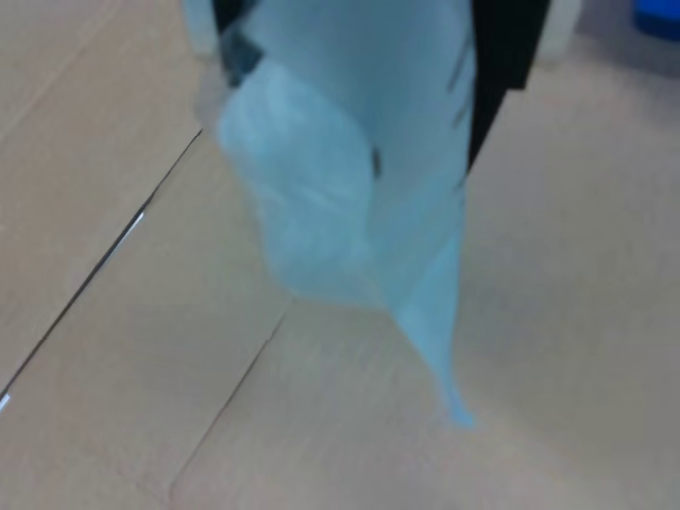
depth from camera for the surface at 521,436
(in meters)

0.216 m.

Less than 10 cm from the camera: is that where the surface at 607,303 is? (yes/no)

No.

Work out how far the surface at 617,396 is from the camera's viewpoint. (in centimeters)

21.8 cm.

